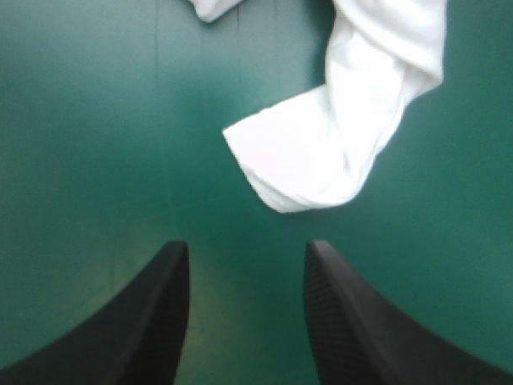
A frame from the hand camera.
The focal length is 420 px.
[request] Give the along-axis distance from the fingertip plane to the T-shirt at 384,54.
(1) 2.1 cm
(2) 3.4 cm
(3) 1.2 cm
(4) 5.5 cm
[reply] 4
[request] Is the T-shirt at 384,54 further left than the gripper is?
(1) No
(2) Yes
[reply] 1
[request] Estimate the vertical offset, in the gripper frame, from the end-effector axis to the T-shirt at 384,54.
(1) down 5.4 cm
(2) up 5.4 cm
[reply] 2
